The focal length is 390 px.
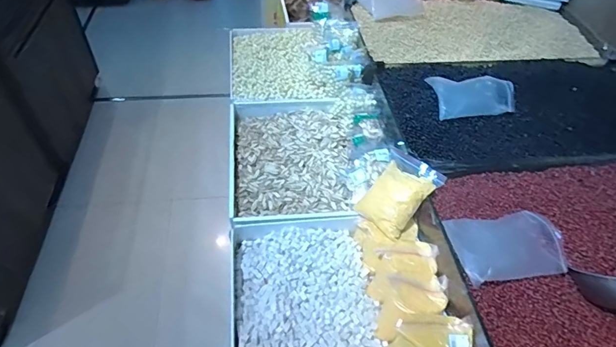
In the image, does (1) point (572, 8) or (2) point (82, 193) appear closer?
(1) point (572, 8)

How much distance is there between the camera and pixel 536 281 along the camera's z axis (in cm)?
72.4

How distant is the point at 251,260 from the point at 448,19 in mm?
1004

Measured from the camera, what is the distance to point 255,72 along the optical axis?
1.21 meters

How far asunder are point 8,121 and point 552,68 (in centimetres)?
176.4

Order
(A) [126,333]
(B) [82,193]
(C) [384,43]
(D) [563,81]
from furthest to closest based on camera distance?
(B) [82,193] → (A) [126,333] → (C) [384,43] → (D) [563,81]

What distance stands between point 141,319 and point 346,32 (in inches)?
52.95

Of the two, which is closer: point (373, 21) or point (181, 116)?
point (373, 21)

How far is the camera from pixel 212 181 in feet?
6.16

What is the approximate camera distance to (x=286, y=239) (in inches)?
34.29

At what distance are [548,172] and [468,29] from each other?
58.3 cm

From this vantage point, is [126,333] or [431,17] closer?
[431,17]

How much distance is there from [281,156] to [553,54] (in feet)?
2.93

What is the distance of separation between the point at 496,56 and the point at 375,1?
0.42 metres

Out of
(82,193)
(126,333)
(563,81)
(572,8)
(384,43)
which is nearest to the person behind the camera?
(563,81)

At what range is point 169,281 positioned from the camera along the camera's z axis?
1.67 meters

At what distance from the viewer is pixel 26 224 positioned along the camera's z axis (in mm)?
1549

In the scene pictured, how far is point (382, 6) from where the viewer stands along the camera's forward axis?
129.4cm

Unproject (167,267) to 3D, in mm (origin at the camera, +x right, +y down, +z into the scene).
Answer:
(-618, 410, 1710)

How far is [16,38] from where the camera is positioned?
56.74 inches

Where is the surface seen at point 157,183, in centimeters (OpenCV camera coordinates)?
(-73.1, 4.6, 188.8)

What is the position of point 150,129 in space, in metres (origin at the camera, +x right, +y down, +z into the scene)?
(-0.836, -0.235, 2.059)

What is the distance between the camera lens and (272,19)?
1775mm
